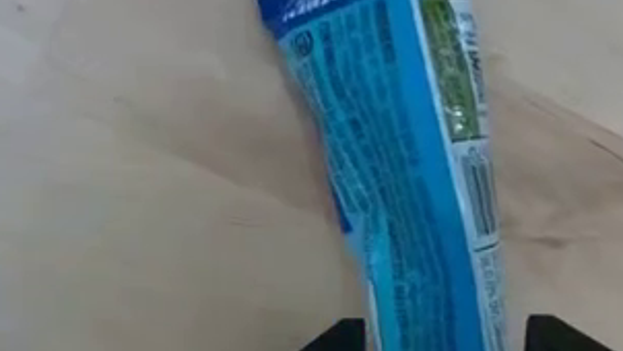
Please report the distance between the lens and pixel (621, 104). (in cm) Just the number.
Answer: 14.5
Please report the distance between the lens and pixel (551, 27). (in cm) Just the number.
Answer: 14.3
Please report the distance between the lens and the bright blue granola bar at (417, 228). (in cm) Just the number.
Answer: 12.3
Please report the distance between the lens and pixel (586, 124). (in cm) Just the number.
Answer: 14.4
